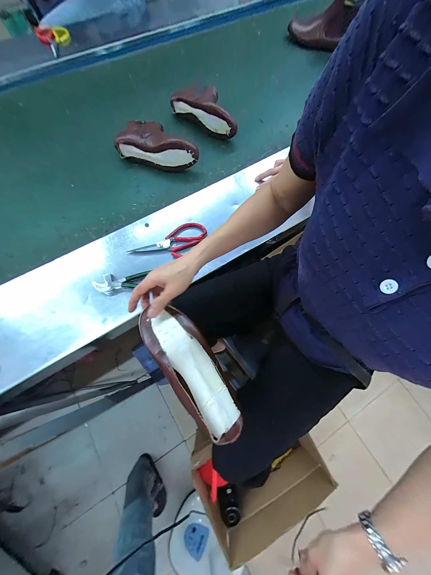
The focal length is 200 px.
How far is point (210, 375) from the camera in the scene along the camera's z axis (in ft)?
1.039

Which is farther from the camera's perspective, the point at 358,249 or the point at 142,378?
the point at 142,378

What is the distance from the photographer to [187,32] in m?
0.821

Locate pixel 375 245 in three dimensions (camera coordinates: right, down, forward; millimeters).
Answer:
(138, -36, 171)

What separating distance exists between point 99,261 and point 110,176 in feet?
0.929

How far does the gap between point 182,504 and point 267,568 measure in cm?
49.2

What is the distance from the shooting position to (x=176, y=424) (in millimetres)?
1071

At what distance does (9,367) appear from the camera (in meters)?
0.422

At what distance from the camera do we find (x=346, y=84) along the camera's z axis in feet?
0.545

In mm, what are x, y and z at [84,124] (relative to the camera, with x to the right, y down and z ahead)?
(-583, -724, 876)

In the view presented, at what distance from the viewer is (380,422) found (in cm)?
112.0

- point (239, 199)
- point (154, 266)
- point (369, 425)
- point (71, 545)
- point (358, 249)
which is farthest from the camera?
point (369, 425)

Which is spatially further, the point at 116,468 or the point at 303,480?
the point at 116,468

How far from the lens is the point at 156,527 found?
3.063 ft

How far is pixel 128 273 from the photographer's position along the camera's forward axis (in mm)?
484

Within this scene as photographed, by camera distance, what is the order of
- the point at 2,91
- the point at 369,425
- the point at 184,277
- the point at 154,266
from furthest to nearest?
the point at 369,425 → the point at 2,91 → the point at 154,266 → the point at 184,277

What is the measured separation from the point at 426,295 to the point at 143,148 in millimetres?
701

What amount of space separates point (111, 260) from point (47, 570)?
143.1 centimetres

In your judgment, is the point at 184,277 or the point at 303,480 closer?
the point at 184,277

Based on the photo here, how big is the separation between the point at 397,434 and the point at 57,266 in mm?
1713

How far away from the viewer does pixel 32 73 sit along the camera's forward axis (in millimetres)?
673

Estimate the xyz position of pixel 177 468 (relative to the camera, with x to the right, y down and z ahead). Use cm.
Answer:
(-19.7, 93.9, 102.4)

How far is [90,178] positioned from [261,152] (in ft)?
1.777
